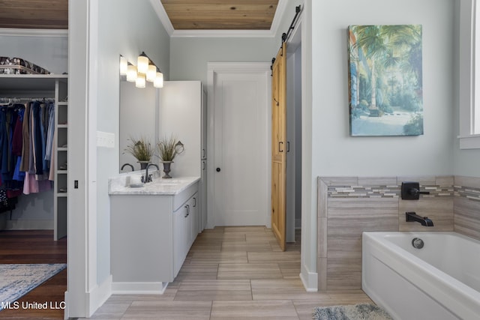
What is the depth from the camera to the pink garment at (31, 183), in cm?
325.6
